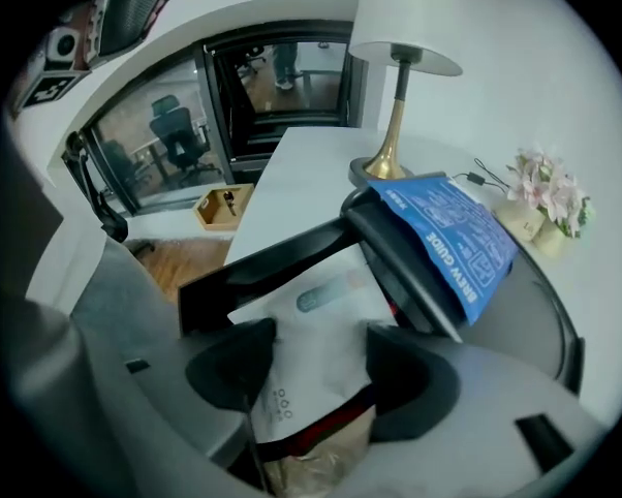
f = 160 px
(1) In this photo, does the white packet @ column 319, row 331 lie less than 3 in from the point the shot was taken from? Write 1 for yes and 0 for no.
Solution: 0
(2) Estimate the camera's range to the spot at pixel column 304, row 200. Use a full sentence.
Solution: From the viewpoint of this photo, the spot at pixel column 304, row 200 is 224 mm away.
